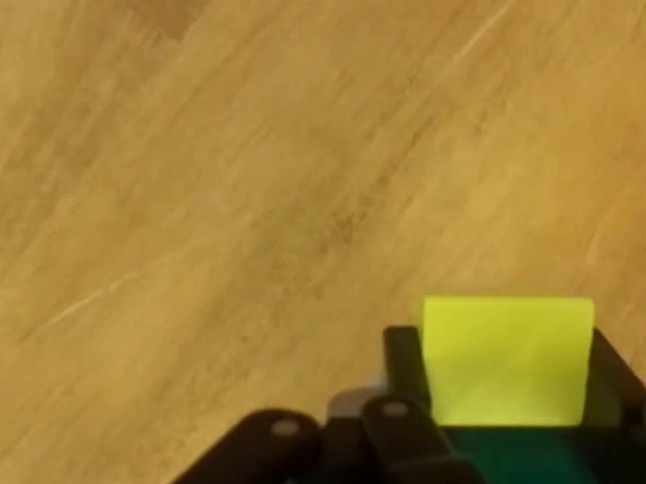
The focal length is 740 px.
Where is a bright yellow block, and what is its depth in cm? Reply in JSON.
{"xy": [504, 344], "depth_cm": 15.3}
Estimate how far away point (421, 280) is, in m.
0.228
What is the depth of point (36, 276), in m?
0.224
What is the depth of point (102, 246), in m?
0.225
